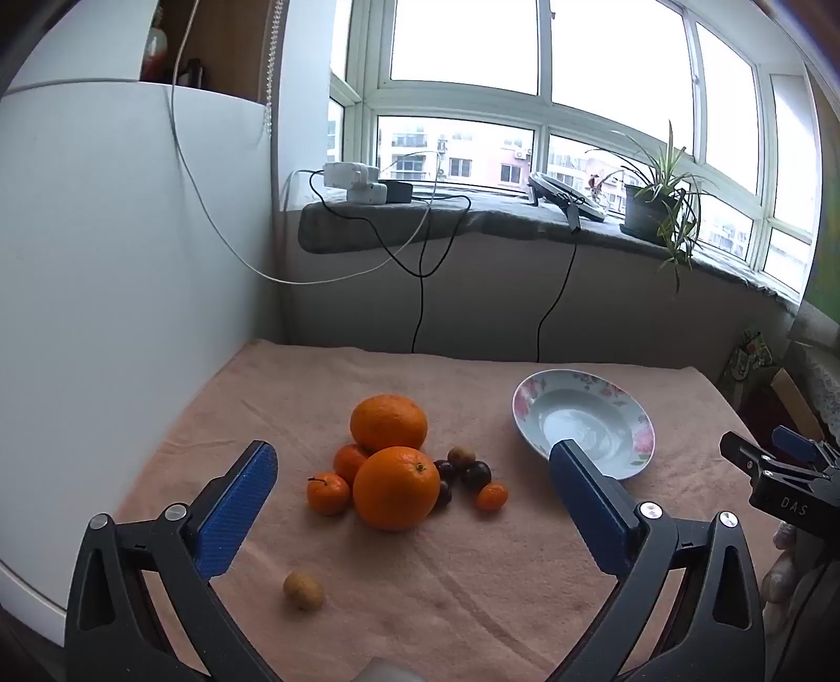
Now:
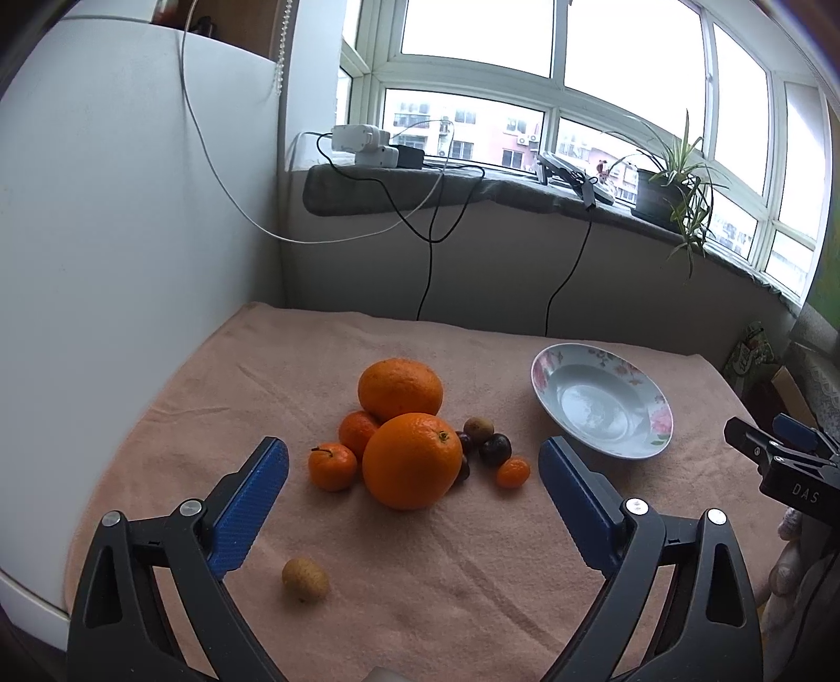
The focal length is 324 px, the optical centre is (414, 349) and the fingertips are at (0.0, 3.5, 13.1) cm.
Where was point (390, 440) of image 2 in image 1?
[376, 471]
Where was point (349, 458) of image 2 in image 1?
[342, 486]
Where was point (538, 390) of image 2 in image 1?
[518, 419]
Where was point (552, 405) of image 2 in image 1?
[533, 432]
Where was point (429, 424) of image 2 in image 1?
[408, 457]
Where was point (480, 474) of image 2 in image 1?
[462, 498]
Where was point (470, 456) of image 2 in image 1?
[452, 482]
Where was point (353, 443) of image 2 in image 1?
[345, 472]
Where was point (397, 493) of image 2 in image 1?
[383, 516]
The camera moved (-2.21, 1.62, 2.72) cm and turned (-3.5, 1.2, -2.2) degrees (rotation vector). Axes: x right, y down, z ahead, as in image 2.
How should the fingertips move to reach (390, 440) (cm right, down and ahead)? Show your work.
Same point in image 1: (376, 471)
Lens distortion: too large to triangulate
Depth: about 19.9 cm
Right of the camera: about -1.5 cm
Down from the camera: about 5.8 cm
Offset = (right, down, depth) - fingertips = (-1.5, 5.8, 19.9) - (0.0, 3.5, 13.1) = (-1.5, 2.3, 6.8) cm
Between the fingers? no
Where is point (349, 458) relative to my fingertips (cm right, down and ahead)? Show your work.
Same point in image 1: (342, 486)
Lens distortion: too large to triangulate
Depth: about 22.6 cm
Right of the camera: about -4.7 cm
Down from the camera: about 8.1 cm
Offset = (right, down, depth) - fingertips = (-4.7, 8.1, 22.6) - (0.0, 3.5, 13.1) = (-4.7, 4.6, 9.5) cm
Between the fingers? no
